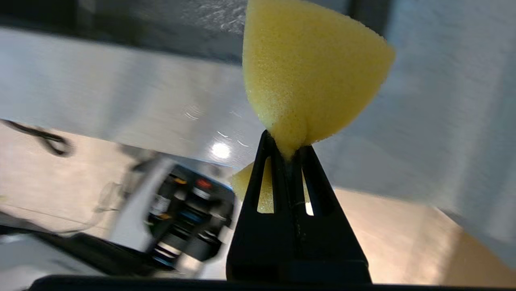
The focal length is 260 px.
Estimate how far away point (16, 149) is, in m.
1.363
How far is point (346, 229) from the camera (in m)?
0.077
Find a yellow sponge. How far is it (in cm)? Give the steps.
Position in the image: (317, 60)
Edge pixels: (247, 95), (360, 23)
Span in the image = sqrt((360 - 247)**2 + (95 - 23)**2) = 134 px
Physical span ~ 5.2 cm
Distance from the camera = focal length * physical span / span in the image = 260 * 5.2 / 134 = 10.1 cm
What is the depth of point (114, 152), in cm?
128.7
